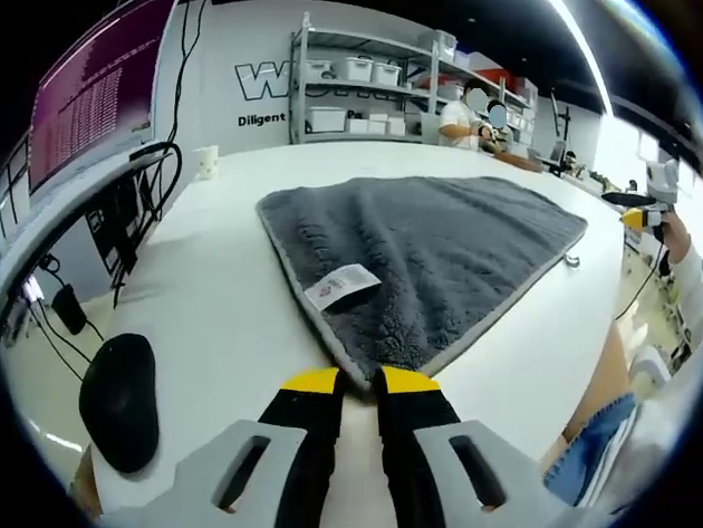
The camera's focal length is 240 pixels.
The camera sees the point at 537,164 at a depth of 44.3 inches.
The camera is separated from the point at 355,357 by 5.0 inches.
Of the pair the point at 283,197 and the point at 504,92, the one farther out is the point at 504,92.
